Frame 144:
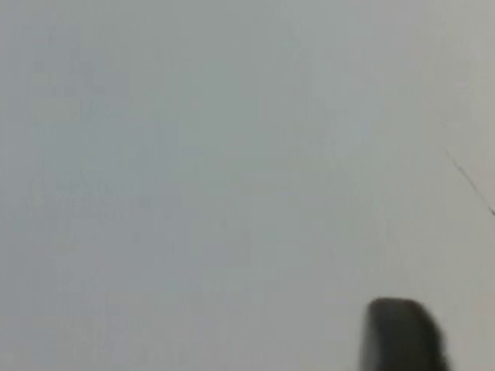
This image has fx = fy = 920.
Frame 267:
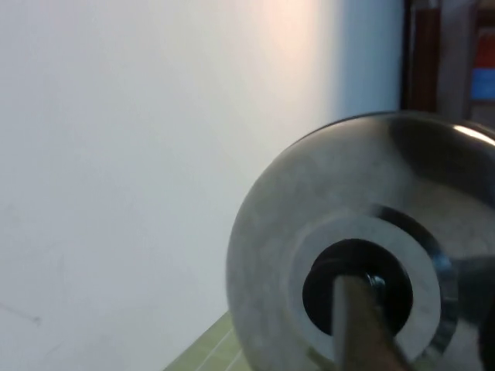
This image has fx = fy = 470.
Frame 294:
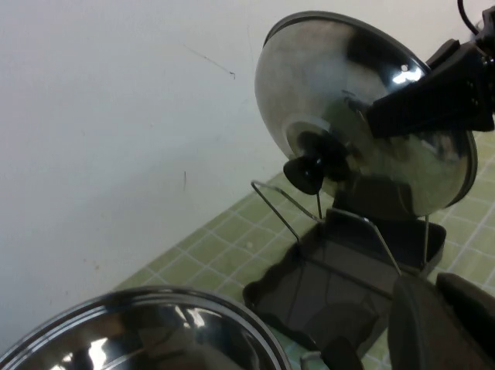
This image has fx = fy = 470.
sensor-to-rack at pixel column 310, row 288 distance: 56.4 cm
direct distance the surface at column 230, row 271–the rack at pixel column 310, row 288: 11.1 cm
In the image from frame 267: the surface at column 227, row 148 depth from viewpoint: 81.9 cm
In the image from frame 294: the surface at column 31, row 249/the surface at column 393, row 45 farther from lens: The surface at column 31, row 249
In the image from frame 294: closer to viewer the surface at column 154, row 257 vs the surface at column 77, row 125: The surface at column 77, row 125
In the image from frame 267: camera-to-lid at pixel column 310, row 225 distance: 13.8 cm
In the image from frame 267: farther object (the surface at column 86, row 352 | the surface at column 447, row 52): The surface at column 447, row 52
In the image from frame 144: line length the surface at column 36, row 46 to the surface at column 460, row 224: 31.7 cm
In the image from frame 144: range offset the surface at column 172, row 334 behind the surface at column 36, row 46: 8.0 cm
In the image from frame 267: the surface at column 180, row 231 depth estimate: 72.6 cm
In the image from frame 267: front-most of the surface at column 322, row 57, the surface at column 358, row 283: The surface at column 358, row 283
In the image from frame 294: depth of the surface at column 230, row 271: 61.6 cm
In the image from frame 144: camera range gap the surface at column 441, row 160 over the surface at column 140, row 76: 11.6 cm
